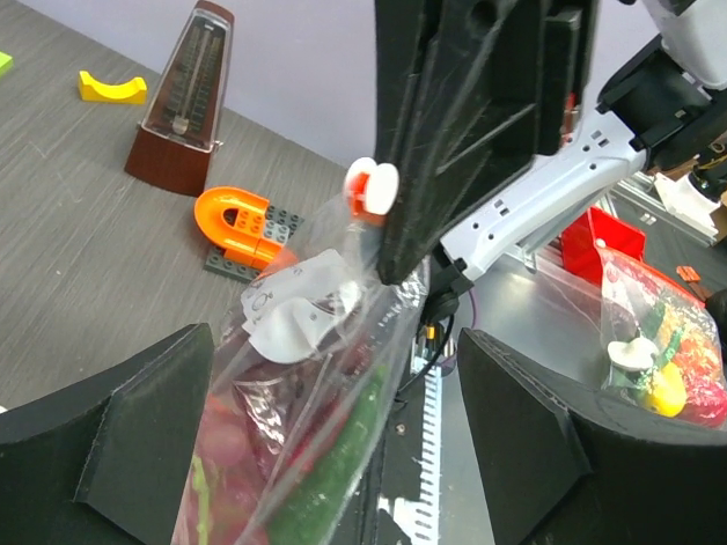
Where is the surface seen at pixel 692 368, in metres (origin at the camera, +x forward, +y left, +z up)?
(0.774, -0.499, -0.146)

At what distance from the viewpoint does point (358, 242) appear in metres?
0.15

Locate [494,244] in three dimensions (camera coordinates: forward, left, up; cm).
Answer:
(48.3, -12.5, 2.6)

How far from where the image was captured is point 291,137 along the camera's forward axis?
0.77 meters

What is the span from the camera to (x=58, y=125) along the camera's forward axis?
1.847ft

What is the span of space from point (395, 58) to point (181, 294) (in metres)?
0.42

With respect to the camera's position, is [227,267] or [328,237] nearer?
[328,237]

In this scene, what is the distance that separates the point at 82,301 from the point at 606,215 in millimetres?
876

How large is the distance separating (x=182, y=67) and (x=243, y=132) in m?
0.22

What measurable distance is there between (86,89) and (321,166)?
328 millimetres

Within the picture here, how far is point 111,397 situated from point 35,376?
38.9cm

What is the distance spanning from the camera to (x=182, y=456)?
0.12 meters

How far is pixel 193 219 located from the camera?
0.58 meters

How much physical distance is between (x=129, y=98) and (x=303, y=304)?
1.988 feet

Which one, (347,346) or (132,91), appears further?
(132,91)

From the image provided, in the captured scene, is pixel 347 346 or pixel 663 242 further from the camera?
pixel 663 242

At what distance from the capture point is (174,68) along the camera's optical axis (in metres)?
0.51

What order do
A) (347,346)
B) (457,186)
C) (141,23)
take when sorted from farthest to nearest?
(141,23), (457,186), (347,346)

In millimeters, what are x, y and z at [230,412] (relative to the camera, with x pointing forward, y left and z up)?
(155, 42, -44)

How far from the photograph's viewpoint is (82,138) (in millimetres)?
570

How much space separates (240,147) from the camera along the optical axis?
69.6 centimetres

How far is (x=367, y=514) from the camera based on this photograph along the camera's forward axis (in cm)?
46.5

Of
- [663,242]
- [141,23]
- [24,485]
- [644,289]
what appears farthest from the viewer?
[663,242]
